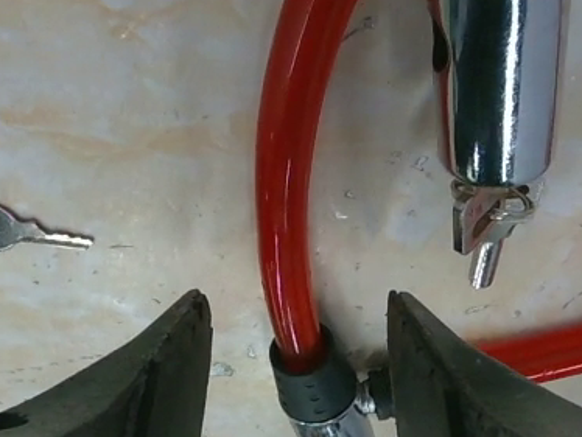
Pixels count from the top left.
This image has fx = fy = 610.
[request] How far away from the viewer does point (416, 342) sit?
A) 11 cm
B) 5 cm
[reply] A) 11 cm
[request] I want to know how far point (179, 66) is from point (416, 342).
A) 3 cm
B) 7 cm
C) 5 cm
D) 2 cm
[reply] B) 7 cm
[request] I'm trying to tell which is farther from the camera, point (179, 66) or point (67, 388).
A) point (67, 388)
B) point (179, 66)
[reply] B) point (179, 66)
[request] Is the distance from the camera to point (223, 47) smaller than the distance from the camera to point (377, 226)?
A) Yes
B) No
[reply] A) Yes
[request] what is distance of point (579, 366) to the camera
A) 18 cm
B) 31 cm
C) 11 cm
[reply] A) 18 cm
[request] How far does the camera sit from point (263, 55)?
A) 13 cm
B) 25 cm
[reply] A) 13 cm
[request] Work out how far point (263, 55) is from point (377, 226).
A) 10 cm
B) 6 cm
C) 3 cm
[reply] B) 6 cm
[request] What's the straight distance from point (67, 388) over to point (223, 47)?
A) 7 cm
B) 3 cm
C) 15 cm
[reply] A) 7 cm
